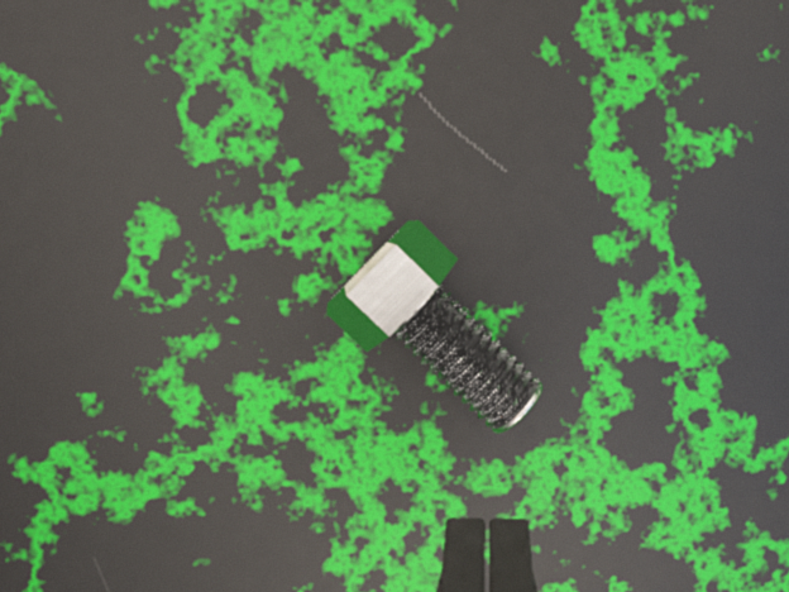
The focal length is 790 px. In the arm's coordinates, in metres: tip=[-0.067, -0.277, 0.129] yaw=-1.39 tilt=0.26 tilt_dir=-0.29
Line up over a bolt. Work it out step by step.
Bolt: pixel (433, 325)
Where the gripper would land: (446, 416)
Gap right in the picture ≈ -0.006 m
Gap up in the picture ≈ 0.031 m
Picture right, in the arm's axes = (cos(yaw), sin(yaw)) = (cos(-1.39), sin(-1.39)) = (0.180, -0.984)
Picture up, in the arm's axes = (-sin(yaw), cos(yaw)) = (0.984, 0.180)
Move = gap right × picture right + gap up × picture up = -0.006 × (0.180, -0.984) + 0.031 × (0.984, 0.180) = (0.029, 0.011) m
New position = tip + move = (-0.067, -0.277) + (0.029, 0.011) = (-0.038, -0.266) m
Length of the move = √(0.029² + 0.011²) = 0.031 m
Lined up before moving (within 0.02 m)? 0.031 ≥ 0.02, so no
